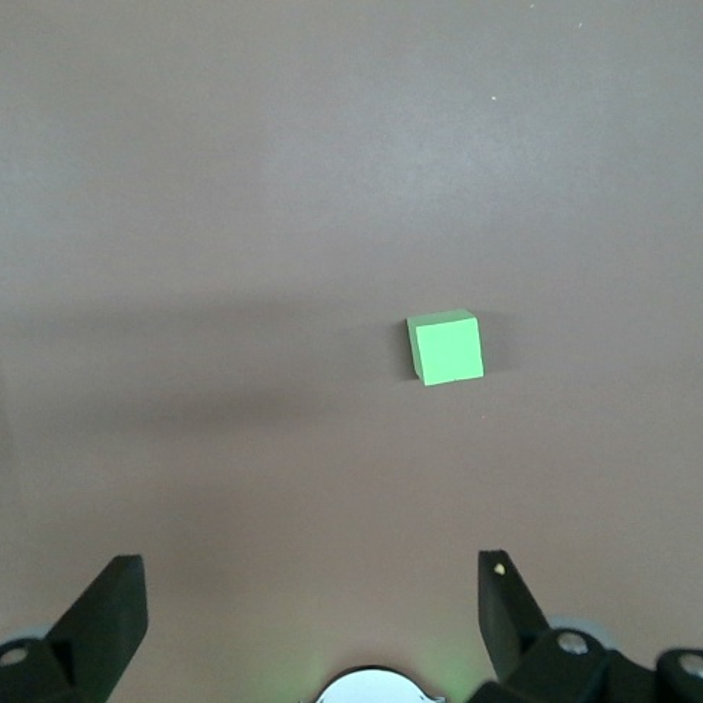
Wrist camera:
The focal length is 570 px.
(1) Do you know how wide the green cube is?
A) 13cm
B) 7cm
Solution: B) 7cm
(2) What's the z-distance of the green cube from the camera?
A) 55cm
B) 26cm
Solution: A) 55cm
